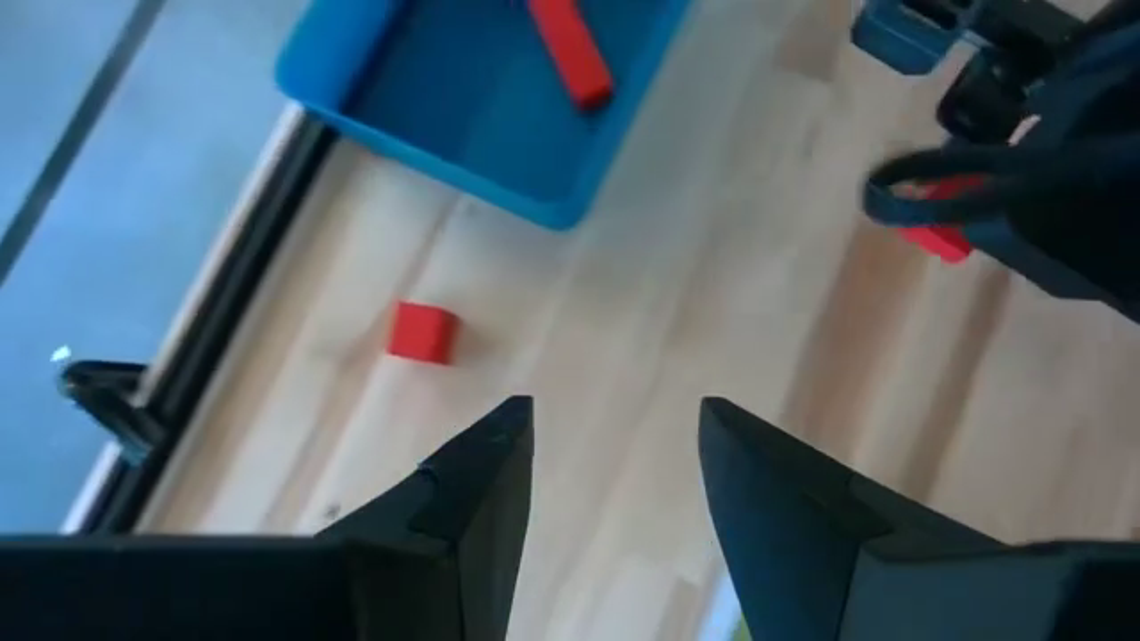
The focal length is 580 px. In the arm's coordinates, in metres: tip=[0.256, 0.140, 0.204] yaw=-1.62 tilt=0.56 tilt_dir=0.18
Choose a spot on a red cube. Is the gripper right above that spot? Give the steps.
Red cube: at (424, 326)
Where the gripper would land: (650, 436)
Error right in the image ≈ -0.120 m
Error up in the image ≈ 0.059 m
Image right, in the arm's axes = (cos(yaw), sin(yaw)) = (cos(-1.62), sin(-1.62)) = (-0.049, -0.999)
Image up, in the arm's axes = (-sin(yaw), cos(yaw)) = (0.999, -0.049)
Move = error right · image right + error up · image up = -0.120 · (-0.049, -0.999) + 0.059 · (0.999, -0.049) = (0.065, 0.117) m
Goal = tip + move = (0.256, 0.140) + (0.065, 0.117) = (0.321, 0.257) m
Distance to move = √(0.065² + 0.117²) = 0.134 m
Lined up (within 0.02 m)? 0.134 ≥ 0.02, so no
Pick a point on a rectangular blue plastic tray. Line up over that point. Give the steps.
Rectangular blue plastic tray: at (424, 73)
Where the gripper would land: (650, 436)
Error right in the image ≈ -0.139 m
Error up in the image ≈ 0.230 m
Image right, in the arm's axes = (cos(yaw), sin(yaw)) = (cos(-1.62), sin(-1.62)) = (-0.049, -0.999)
Image up, in the arm's axes = (-sin(yaw), cos(yaw)) = (0.999, -0.049)
Move = error right · image right + error up · image up = -0.139 · (-0.049, -0.999) + 0.230 · (0.999, -0.049) = (0.237, 0.128) m
Goal = tip + move = (0.256, 0.140) + (0.237, 0.128) = (0.493, 0.268) m
Distance to move = √(0.237² + 0.128²) = 0.269 m
Already lined up (within 0.02 m)? 0.269 ≥ 0.02, so no
